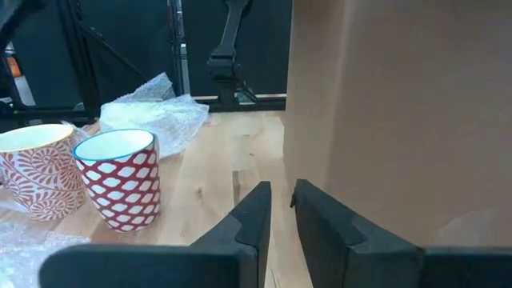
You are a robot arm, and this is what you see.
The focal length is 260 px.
Okay, and how long is the red-and-white mug at column 120, row 180, in mm? -> about 124 mm
How far off is the red-and-white mug at column 120, row 180 from whoever took this picture, in mm? -> about 276 mm
